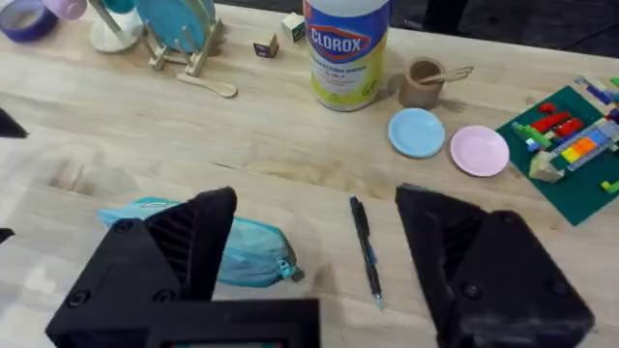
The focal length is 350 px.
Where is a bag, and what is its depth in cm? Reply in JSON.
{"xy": [258, 259], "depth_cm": 39.2}
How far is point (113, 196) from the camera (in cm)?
51.7
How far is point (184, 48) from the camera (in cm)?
60.0
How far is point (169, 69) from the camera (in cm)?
60.9
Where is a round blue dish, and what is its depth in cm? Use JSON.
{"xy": [416, 127], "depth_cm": 51.6}
